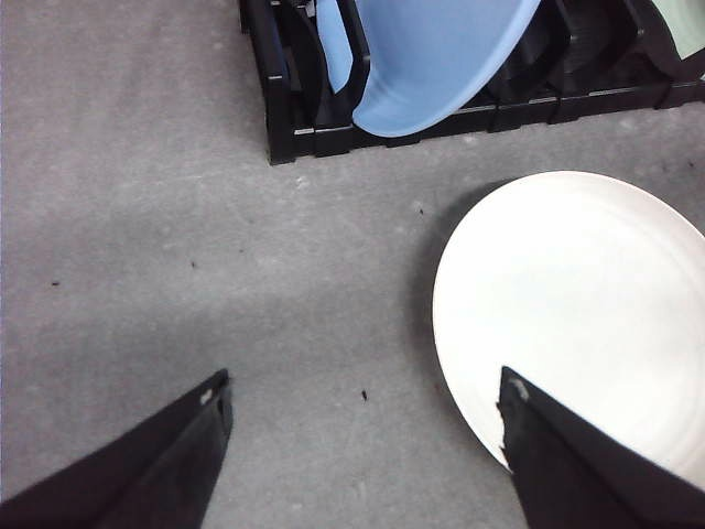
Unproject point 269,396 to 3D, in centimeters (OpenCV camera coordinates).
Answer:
(-5.4, 7.3, 27.7)

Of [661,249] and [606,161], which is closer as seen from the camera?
[661,249]

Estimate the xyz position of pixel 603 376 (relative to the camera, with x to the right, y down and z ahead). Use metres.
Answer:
(0.144, 0.069, 0.307)

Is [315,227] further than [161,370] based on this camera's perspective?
Yes

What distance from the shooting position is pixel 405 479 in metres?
0.272

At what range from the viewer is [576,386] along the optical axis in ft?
0.991

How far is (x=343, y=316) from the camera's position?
0.299 m

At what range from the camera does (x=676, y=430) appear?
0.978 ft

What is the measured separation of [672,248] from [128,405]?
34.9cm

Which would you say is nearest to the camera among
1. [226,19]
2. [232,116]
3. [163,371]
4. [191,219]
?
[163,371]

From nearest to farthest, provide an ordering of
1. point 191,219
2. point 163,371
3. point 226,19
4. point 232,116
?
point 163,371 → point 191,219 → point 232,116 → point 226,19

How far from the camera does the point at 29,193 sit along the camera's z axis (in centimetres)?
29.5

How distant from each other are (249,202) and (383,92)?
110mm

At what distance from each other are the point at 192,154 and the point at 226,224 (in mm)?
53

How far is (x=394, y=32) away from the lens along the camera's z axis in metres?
0.317

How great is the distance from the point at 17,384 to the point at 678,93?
18.66 inches

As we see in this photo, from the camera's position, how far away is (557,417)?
0.101 m

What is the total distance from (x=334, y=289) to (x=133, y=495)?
0.746 ft

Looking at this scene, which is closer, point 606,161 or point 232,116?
point 232,116

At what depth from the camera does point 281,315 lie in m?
0.293

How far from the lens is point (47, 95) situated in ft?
1.047

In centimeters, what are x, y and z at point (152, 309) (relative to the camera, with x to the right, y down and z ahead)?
(-12.1, 2.6, 28.3)

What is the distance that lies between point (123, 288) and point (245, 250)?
7.0 centimetres
